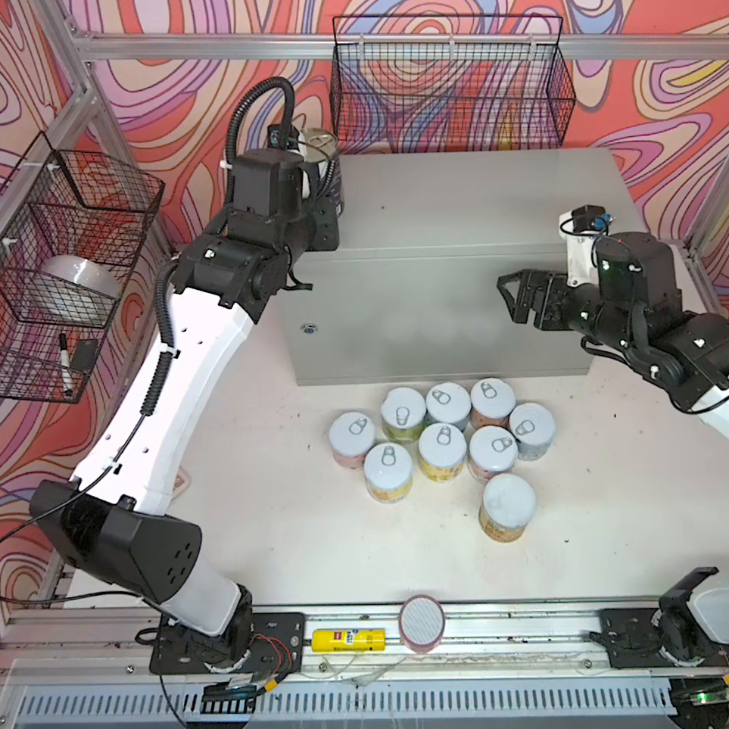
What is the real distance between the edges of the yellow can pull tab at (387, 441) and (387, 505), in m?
0.094
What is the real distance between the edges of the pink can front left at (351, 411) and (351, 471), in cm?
9.3
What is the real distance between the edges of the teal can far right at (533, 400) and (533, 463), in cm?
10.3
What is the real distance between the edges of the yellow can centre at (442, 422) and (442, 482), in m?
0.092
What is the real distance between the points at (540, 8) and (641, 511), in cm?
82.6
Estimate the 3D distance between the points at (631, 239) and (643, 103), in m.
0.619
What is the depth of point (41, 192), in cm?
79.7
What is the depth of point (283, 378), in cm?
101.2
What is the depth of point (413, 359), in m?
1.016
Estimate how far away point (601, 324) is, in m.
0.589
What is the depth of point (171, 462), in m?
0.447
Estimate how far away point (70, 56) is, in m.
0.900
